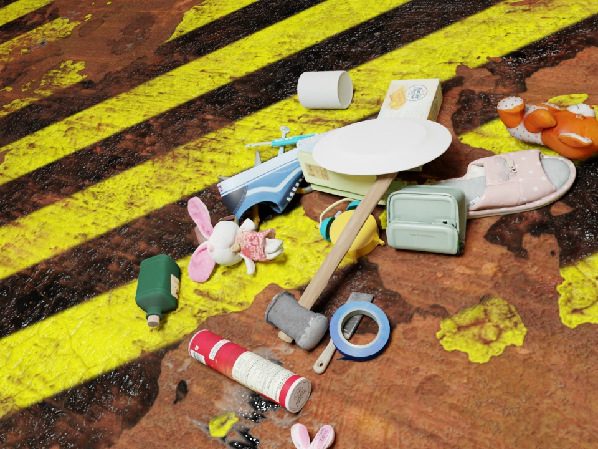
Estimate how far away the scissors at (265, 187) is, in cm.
113.5
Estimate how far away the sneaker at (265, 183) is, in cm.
109.6
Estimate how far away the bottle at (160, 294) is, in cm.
103.3
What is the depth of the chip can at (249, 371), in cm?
88.6
